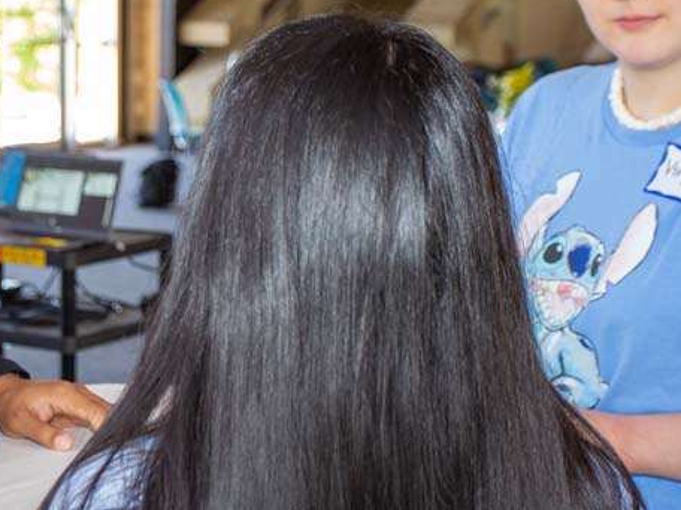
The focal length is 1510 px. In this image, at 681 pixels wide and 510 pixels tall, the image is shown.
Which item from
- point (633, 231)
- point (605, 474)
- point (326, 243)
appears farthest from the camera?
point (633, 231)

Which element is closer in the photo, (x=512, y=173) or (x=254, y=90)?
(x=254, y=90)

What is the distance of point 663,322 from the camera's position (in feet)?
5.10

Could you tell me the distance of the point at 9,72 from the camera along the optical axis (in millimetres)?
11824

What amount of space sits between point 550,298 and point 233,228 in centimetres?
84

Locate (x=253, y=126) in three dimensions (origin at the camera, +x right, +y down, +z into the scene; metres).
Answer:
(-0.05, -0.07, 0.85)

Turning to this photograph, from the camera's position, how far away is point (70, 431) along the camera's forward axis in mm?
1691

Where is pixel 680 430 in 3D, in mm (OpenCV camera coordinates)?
(315, 163, 1493)

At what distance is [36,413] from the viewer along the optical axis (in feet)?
5.55

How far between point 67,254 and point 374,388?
11.0 feet

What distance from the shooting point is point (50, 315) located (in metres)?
4.39

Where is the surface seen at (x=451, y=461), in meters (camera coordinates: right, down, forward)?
(0.06, 0.12, 0.88)

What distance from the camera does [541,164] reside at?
174cm

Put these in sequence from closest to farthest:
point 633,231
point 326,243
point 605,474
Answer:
point 326,243, point 605,474, point 633,231

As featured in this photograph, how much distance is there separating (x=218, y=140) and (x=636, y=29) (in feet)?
2.79

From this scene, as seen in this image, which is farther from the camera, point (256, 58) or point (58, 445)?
point (58, 445)

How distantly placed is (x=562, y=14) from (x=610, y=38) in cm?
1068

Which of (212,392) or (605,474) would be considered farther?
(605,474)

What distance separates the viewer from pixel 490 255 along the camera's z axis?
34.9 inches

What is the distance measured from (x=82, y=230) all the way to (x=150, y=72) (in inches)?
352

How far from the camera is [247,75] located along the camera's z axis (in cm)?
87

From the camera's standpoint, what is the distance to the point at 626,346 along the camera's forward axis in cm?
157

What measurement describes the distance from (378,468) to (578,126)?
92cm
